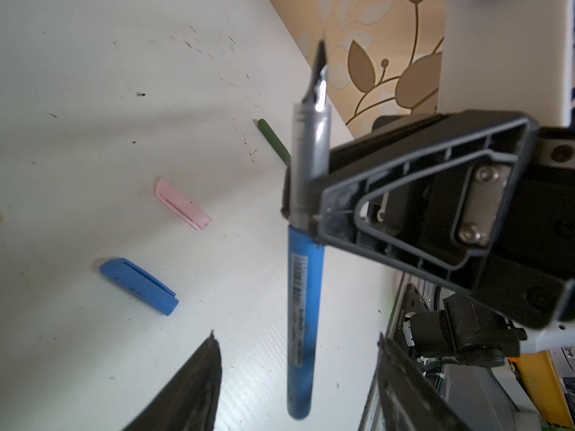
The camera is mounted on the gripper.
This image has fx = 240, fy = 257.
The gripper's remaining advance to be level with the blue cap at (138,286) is 7.8 cm.
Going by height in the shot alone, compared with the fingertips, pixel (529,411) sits lower.
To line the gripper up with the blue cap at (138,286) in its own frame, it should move 12.0 cm left and 3.7 cm down.
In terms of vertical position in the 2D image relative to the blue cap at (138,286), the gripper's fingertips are further down.
